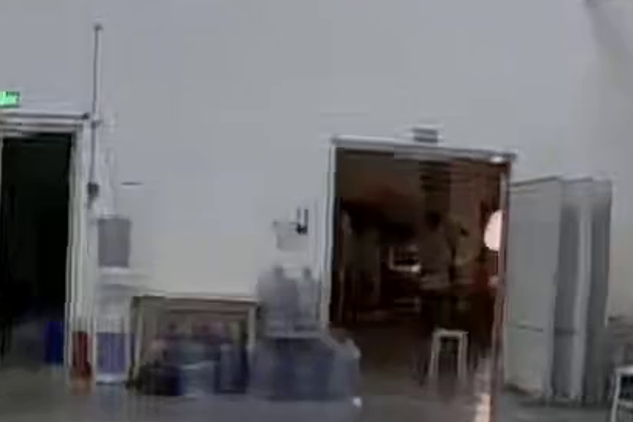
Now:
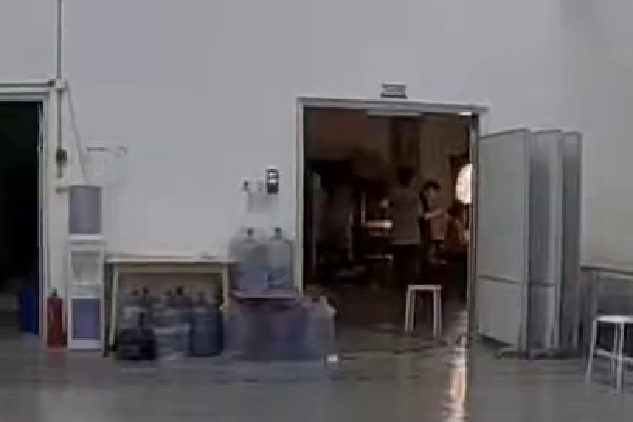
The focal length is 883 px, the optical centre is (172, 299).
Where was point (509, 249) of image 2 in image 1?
[536, 296]
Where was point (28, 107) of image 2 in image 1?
[62, 139]
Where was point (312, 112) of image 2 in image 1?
[344, 153]
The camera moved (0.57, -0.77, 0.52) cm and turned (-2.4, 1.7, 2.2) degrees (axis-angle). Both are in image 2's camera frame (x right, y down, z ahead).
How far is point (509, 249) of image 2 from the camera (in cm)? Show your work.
Same point in image 1: (536, 296)
Lens distortion: too large to triangulate
Depth ~ 682.7 cm
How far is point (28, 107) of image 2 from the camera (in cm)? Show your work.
Same point in image 1: (62, 139)
Lens distortion: small
With the camera's turn undone = (62, 139) rotated by (2.4, -1.7, -2.2) degrees = (27, 105)
Shift in y = 105 - 107 = -2 px, too small to triangulate
Depth ~ 723.3 cm
